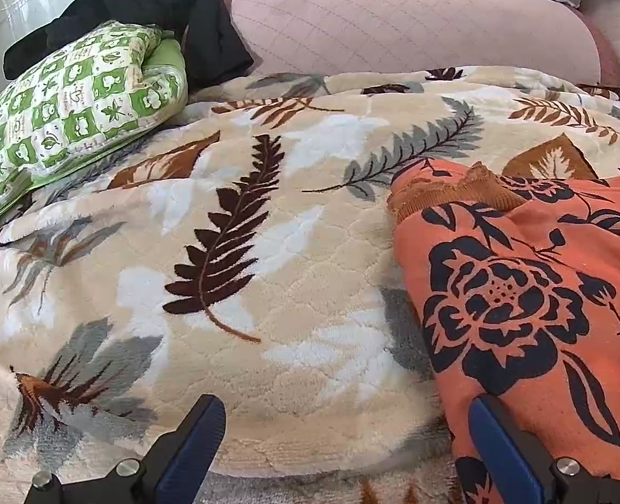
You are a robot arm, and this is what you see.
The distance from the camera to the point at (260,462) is 0.119 m.
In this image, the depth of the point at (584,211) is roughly 0.164 m.
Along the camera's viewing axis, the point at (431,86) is 0.392 m out.
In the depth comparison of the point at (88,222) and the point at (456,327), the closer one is the point at (456,327).
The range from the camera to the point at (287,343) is 0.168 m.
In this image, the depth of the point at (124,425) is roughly 0.132 m.
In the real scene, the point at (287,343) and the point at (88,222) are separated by 0.269 m, point to point.
